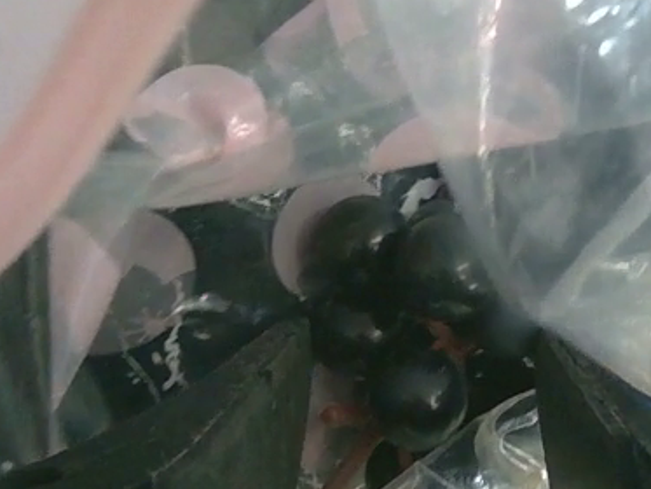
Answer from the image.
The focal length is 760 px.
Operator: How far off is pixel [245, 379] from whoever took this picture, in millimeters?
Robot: 112 mm
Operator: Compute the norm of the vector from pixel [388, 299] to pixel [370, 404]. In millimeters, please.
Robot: 21 mm
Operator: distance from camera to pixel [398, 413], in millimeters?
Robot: 141 mm
